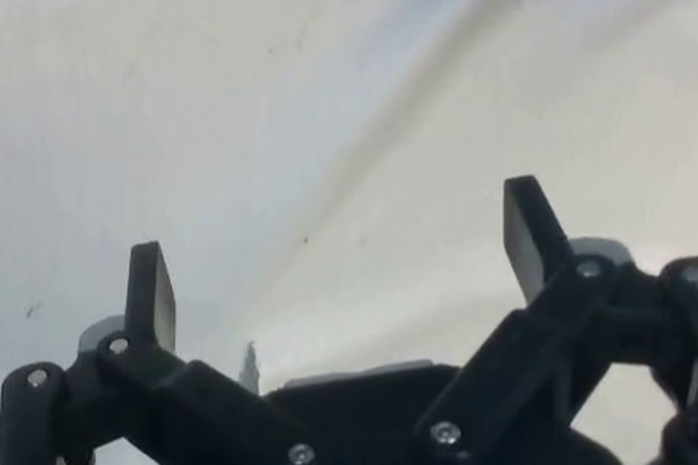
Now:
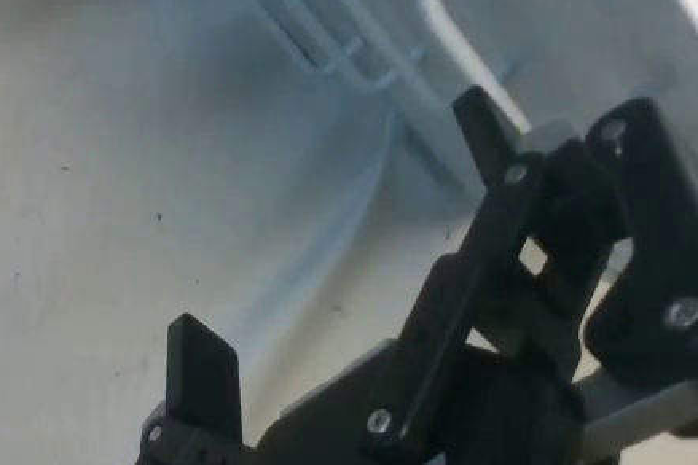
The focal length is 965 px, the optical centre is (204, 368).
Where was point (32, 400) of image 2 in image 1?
[184, 70]
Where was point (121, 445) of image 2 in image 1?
[267, 127]
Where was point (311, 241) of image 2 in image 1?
out of view
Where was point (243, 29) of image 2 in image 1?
out of view
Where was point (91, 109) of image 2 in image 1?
out of view
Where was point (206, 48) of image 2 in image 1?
out of view
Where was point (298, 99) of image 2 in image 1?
out of view
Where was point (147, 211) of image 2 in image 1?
out of view
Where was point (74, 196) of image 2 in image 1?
out of view
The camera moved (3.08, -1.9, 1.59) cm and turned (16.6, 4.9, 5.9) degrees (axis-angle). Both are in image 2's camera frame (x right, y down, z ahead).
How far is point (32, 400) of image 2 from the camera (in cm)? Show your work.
Match in image 1: (184, 70)
Lens distortion: small
Without the rotation = (184, 70) rotated by (-16.6, -4.9, -5.9) degrees = (88, 365)
Disparity in x = 88 - 32 = 56 px
Pixels from centre = 88 - 204 = -116 px
Depth = (focal length · move right - pixels from centre · move ahead) / disparity = (965 · 3.08 - (-116) · 1.59) / 56 = (2972.2 - (-184.44)) / 56 = 3156.64 / 56 = 56.4 cm
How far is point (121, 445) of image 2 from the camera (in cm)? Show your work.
Match in image 1: (267, 127)
Lens distortion: small
Without the rotation = (267, 127) rotated by (-16.6, -4.9, -5.9) degrees = (173, 410)
Disparity in x = 173 - 121 = 52 px
Pixels from centre = 173 - 204 = -31 px
Depth = (focal length · move right - pixels from centre · move ahead) / disparity = (965 · 3.08 - (-31) · 1.59) / 52 = (2972.2 - (-49.29)) / 52 = 3021.49 / 52 = 58.1 cm
